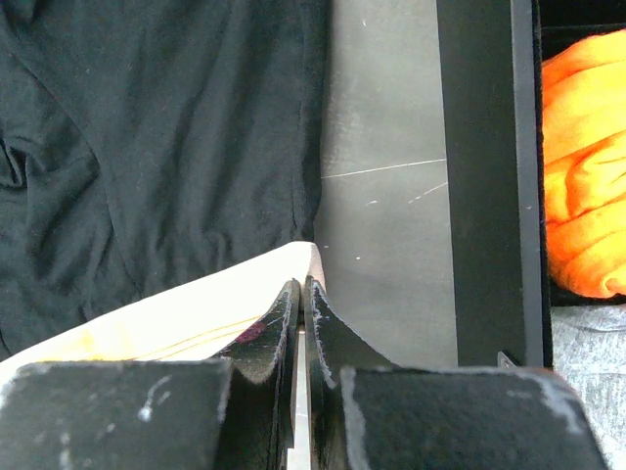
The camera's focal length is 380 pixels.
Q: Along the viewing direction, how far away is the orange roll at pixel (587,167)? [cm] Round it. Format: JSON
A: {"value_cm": 13}
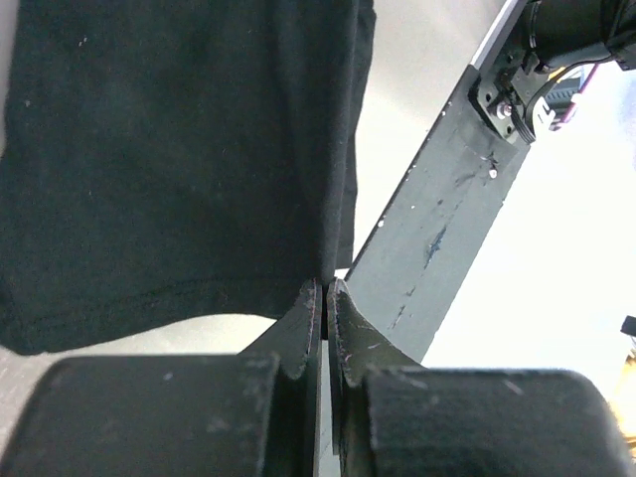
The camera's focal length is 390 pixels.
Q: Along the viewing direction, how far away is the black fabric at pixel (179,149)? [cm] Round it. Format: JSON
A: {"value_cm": 20}
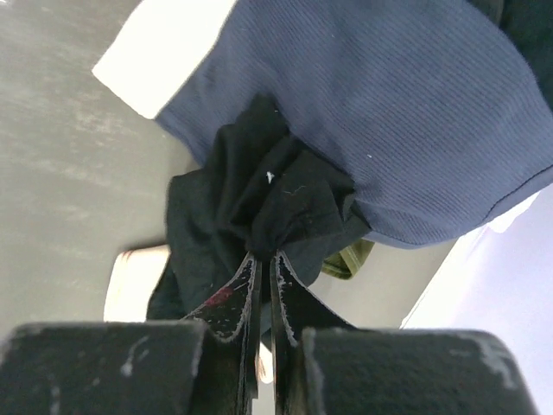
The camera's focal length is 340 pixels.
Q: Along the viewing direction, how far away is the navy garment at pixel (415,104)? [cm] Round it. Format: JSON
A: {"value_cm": 15}
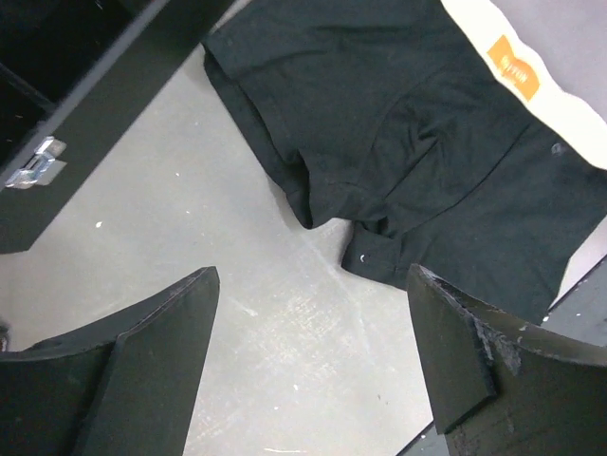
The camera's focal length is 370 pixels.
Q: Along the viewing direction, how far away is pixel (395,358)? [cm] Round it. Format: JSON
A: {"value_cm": 30}
